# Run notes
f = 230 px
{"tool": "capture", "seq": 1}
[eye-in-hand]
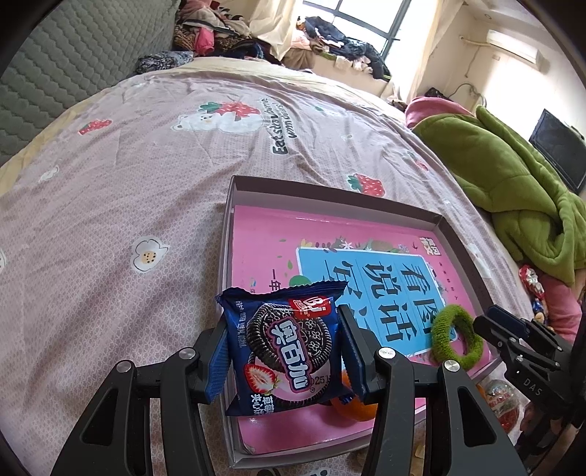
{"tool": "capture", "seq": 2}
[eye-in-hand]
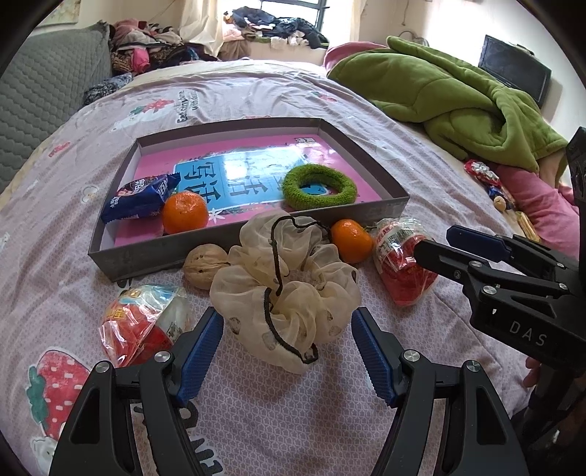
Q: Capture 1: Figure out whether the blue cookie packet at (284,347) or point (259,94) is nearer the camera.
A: Going with the blue cookie packet at (284,347).
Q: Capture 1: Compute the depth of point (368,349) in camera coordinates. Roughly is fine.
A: Point (368,349) sits about 79 mm away.
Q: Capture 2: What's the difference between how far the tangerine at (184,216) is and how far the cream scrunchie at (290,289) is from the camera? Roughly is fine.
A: 41 mm farther.
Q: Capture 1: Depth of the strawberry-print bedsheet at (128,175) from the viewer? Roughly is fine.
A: Depth: 201 mm.
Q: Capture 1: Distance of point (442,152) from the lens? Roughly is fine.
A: Estimated at 568 mm.
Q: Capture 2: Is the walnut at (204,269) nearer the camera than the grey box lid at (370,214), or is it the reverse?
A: The nearer one is the walnut.
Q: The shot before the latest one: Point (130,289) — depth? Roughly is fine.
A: Somewhere near 134 mm.
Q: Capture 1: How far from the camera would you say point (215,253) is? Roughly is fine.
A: 182 mm.
